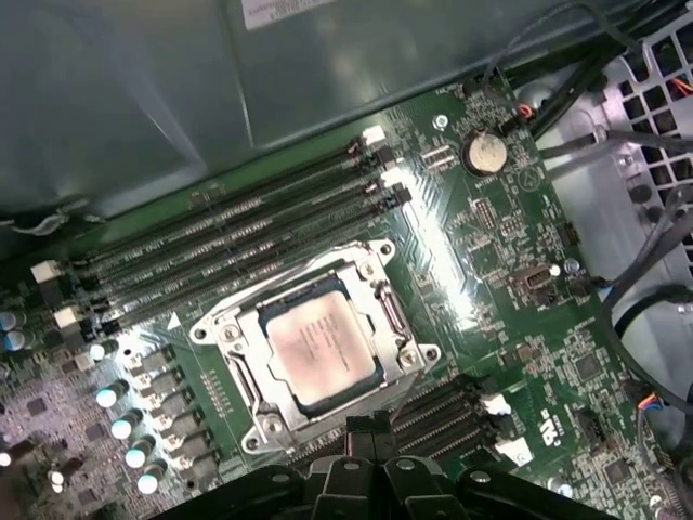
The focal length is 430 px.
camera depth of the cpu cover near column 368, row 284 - 20.3 centimeters
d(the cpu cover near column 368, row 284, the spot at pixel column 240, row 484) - 11.9 centimeters
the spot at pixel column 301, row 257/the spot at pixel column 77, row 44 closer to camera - the spot at pixel column 77, row 44
